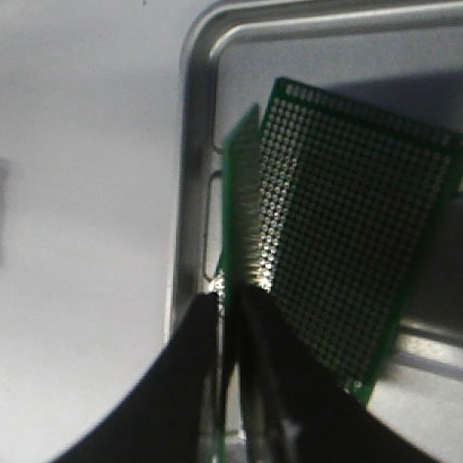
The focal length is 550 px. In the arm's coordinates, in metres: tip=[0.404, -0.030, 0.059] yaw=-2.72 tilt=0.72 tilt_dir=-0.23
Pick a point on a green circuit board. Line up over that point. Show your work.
Green circuit board: at (244, 228)
Where the gripper would land: (335, 298)
Gap right in the picture ≈ -0.001 m
Gap up in the picture ≈ 0.021 m
Picture right, in the arm's axes = (cos(yaw), sin(yaw)) = (cos(-2.72), sin(-2.72)) = (-0.912, -0.409)
Picture up, in the arm's axes = (-sin(yaw), cos(yaw)) = (0.409, -0.912)
Move = gap right · picture right + gap up · picture up = -0.001 · (-0.912, -0.409) + 0.021 · (0.409, -0.912) = (0.010, -0.019) m
Target = tip + move = (0.404, -0.030) + (0.010, -0.019) = (0.414, -0.049) m
Length of the move = √(0.010² + (-0.019)²) = 0.021 m
Lined up before the move (within 0.02 m)? 0.021 ≥ 0.02, so no
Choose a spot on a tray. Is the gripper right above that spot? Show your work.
Tray: at (197, 148)
Where the gripper would land: (335, 298)
Gap right in the picture ≈ -0.048 m
Gap up in the picture ≈ 0.047 m
Picture right, in the arm's axes = (cos(yaw), sin(yaw)) = (cos(-2.72), sin(-2.72)) = (-0.912, -0.409)
Picture up, in the arm's axes = (-sin(yaw), cos(yaw)) = (0.409, -0.912)
Move = gap right · picture right + gap up · picture up = -0.048 · (-0.912, -0.409) + 0.047 · (0.409, -0.912) = (0.063, -0.023) m
Target = tip + move = (0.404, -0.030) + (0.063, -0.023) = (0.467, -0.053) m
Length of the move = √(0.063² + (-0.023)²) = 0.067 m
Lined up (within 0.02 m)? 0.067 ≥ 0.02, so no
